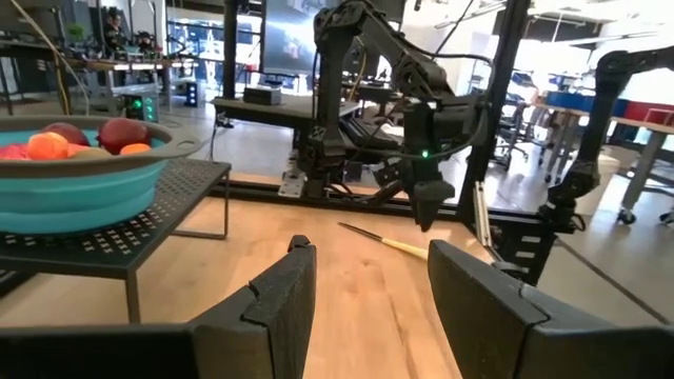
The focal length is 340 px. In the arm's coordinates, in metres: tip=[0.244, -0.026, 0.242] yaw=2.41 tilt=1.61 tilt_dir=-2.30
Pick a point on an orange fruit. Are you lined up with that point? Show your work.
Orange fruit: at (47, 145)
Spot straight below the gripper: below the image
Offset right in the image ~ -0.257 m
Offset up in the image ~ 0.186 m
Image right, in the arm's axes = (cos(yaw), sin(yaw)) = (cos(2.41), sin(2.41)) = (-0.744, 0.668)
Image up, in the arm's axes = (-sin(yaw), cos(yaw)) = (-0.668, -0.744)
Move = offset right * image right + offset up * image up = -0.257 * (-0.744, 0.668) + 0.186 * (-0.668, -0.744) = (0.067, -0.310) m
Goal = tip + move = (0.244, -0.026) + (0.067, -0.310) = (0.311, -0.336) m
Distance to move = sqrt(0.067**2 + (-0.310)**2) = 0.317 m
Lined up (within 0.02 m)? 0.317 >= 0.02, so no
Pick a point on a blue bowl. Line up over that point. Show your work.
Blue bowl: at (99, 193)
Spot straight below the gripper: below the image
Offset right in the image ~ -0.207 m
Offset up in the image ~ 0.171 m
Image right, in the arm's axes = (cos(yaw), sin(yaw)) = (cos(2.41), sin(2.41)) = (-0.744, 0.668)
Image up, in the arm's axes = (-sin(yaw), cos(yaw)) = (-0.668, -0.744)
Move = offset right * image right + offset up * image up = -0.207 * (-0.744, 0.668) + 0.171 * (-0.668, -0.744) = (0.040, -0.266) m
Goal = tip + move = (0.244, -0.026) + (0.040, -0.266) = (0.284, -0.292) m
Distance to move = sqrt(0.040**2 + (-0.266)**2) = 0.269 m
Lined up before moving (within 0.02 m)? 0.269 >= 0.02, so no
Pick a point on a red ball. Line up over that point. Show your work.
Red ball: at (122, 132)
Spot straight below the gripper: below the image
Offset right in the image ~ -0.247 m
Offset up in the image ~ 0.272 m
Image right, in the arm's axes = (cos(yaw), sin(yaw)) = (cos(2.41), sin(2.41)) = (-0.744, 0.668)
Image up, in the arm's axes = (-sin(yaw), cos(yaw)) = (-0.668, -0.744)
Move = offset right * image right + offset up * image up = -0.247 * (-0.744, 0.668) + 0.272 * (-0.668, -0.744) = (0.002, -0.367) m
Goal = tip + move = (0.244, -0.026) + (0.002, -0.367) = (0.246, -0.393) m
Distance to move = sqrt(0.002**2 + (-0.367)**2) = 0.367 m
Lined up before moving (within 0.02 m)? 0.367 >= 0.02, so no
